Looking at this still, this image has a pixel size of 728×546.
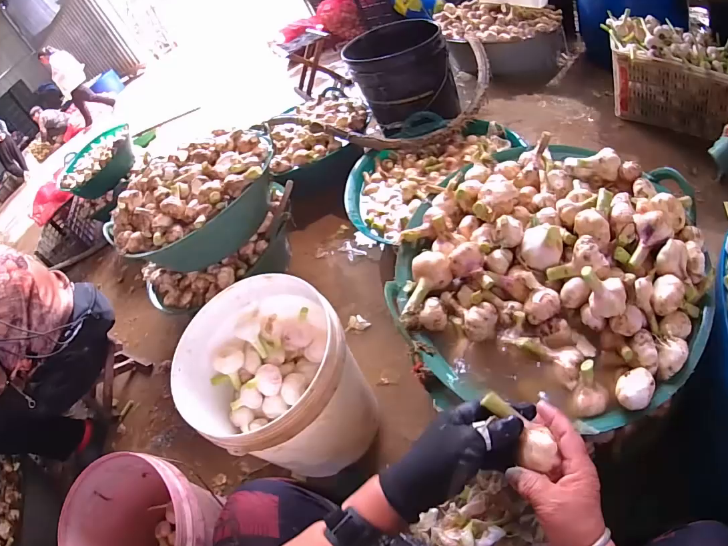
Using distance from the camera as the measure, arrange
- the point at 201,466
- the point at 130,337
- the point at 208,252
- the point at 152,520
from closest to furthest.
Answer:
the point at 152,520 → the point at 201,466 → the point at 208,252 → the point at 130,337

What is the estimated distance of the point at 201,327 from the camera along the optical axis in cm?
72.7

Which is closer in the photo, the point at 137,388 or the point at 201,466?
the point at 201,466

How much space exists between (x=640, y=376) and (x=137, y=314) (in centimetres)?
155.7

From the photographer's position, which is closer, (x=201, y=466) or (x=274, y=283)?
(x=274, y=283)

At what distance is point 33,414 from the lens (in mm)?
819

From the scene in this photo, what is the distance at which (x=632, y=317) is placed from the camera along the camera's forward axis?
17.52 inches

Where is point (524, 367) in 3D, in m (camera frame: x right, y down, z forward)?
(0.217, 0.120, 0.505)

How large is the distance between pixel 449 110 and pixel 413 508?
120.8 centimetres

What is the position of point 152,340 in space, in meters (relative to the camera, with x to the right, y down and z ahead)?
(-0.732, 0.229, 1.277)

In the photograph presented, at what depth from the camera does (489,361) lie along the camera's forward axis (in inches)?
20.82

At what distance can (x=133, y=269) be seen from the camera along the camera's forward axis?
1.578m

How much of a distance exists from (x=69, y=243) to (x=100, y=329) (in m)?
1.321

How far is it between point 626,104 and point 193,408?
1.612m

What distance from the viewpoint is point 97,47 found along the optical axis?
256.72 inches

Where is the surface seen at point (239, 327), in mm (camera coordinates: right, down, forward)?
(-249, 109, 790)

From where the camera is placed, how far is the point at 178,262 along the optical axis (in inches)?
43.24

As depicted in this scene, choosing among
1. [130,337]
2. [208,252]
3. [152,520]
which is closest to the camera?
[152,520]

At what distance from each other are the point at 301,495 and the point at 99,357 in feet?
3.171

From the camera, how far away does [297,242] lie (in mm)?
1365

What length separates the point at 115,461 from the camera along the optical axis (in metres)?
0.579

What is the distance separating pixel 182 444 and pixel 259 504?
733 millimetres
